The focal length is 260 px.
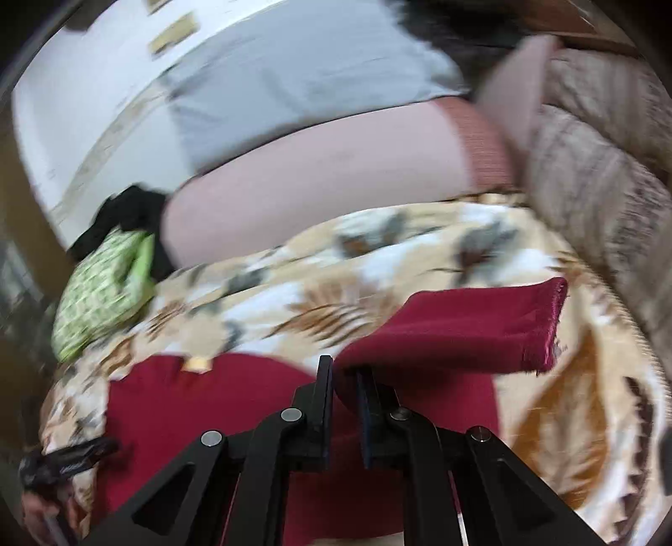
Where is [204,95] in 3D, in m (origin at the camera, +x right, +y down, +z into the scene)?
(-0.302, -0.453, 0.394)

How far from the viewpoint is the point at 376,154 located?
35.8 centimetres

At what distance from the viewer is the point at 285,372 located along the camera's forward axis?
25.2cm

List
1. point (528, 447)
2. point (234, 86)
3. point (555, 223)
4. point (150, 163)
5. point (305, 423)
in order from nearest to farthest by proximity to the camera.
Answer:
point (305, 423) → point (528, 447) → point (555, 223) → point (234, 86) → point (150, 163)

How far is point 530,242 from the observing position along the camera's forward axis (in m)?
0.259

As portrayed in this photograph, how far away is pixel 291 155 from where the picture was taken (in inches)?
15.42

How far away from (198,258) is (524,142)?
65.2cm

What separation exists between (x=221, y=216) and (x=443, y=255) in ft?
1.278

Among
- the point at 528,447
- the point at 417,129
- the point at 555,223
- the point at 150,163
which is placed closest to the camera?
the point at 528,447

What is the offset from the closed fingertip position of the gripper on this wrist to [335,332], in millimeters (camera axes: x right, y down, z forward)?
(-4, 4, 156)

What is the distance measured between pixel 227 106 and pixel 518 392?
666 millimetres

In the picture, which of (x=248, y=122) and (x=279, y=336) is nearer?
(x=279, y=336)

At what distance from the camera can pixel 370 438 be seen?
6.7 cm

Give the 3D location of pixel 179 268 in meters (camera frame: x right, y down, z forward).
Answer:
(-0.345, -0.061, 0.488)

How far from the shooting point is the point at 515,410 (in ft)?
0.514

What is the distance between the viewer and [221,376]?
0.908 ft

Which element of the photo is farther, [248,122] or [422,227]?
[248,122]

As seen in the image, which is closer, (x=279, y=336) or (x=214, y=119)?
(x=279, y=336)

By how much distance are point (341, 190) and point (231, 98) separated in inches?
13.53

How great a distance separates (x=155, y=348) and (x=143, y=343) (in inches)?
1.96

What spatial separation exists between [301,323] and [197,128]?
51.5 cm

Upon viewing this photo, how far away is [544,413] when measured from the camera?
0.469 feet

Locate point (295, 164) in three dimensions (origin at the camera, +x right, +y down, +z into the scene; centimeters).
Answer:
(-7.0, -22.1, 39.0)

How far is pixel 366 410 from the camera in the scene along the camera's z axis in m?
0.076

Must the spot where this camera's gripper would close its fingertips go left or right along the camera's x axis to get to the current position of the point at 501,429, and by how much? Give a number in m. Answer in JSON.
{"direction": "right", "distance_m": 0.126}

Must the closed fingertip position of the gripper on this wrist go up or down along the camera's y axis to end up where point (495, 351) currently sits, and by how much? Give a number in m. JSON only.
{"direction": "up", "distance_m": 0.020}

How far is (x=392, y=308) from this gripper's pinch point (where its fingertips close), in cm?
15.8
